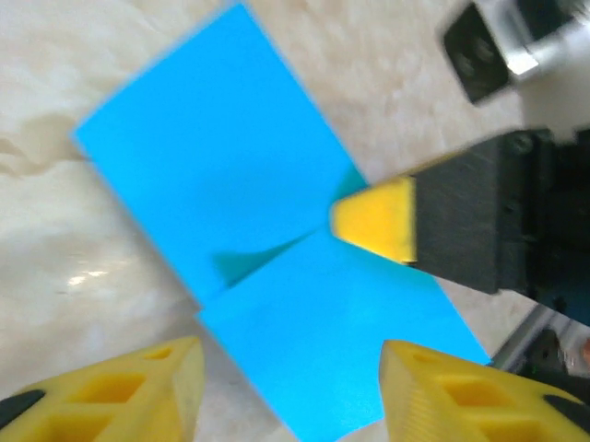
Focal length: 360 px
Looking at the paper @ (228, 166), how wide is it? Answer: 9.5 centimeters
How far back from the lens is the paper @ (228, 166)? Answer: 16.2 centimeters
